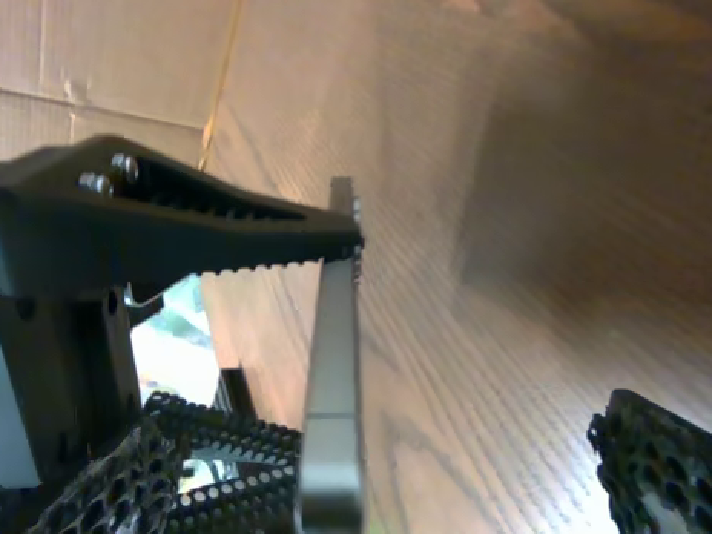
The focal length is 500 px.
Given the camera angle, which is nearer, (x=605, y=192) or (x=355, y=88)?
(x=605, y=192)

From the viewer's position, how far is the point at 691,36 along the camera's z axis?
0.498 feet

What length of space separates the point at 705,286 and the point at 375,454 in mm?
202

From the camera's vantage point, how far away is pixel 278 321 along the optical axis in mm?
443

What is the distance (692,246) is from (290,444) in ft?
0.461

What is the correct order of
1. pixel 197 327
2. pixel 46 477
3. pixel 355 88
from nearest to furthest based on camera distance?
pixel 46 477
pixel 355 88
pixel 197 327

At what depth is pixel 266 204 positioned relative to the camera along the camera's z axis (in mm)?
128

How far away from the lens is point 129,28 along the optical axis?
0.638m

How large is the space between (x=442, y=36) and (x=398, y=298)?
0.144 m

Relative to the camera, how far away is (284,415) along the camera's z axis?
0.416 m

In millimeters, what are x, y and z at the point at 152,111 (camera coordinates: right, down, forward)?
(-287, -220, 706)

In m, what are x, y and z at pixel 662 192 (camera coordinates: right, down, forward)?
(0.098, -0.024, 0.156)

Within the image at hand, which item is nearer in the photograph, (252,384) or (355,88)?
(355,88)

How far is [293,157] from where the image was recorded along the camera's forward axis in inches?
17.40

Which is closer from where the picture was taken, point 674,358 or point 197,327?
point 674,358

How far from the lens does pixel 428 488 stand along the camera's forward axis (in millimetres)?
246

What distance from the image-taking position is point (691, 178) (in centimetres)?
14.9

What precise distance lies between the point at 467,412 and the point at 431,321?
0.160 feet

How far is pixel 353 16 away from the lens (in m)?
0.360

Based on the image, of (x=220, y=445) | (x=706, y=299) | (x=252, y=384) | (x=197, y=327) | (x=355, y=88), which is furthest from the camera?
(x=197, y=327)

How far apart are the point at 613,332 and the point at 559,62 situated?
0.108 m

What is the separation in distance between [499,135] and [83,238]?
18.1cm

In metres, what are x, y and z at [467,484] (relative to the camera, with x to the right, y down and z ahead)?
(0.050, 0.098, 0.222)
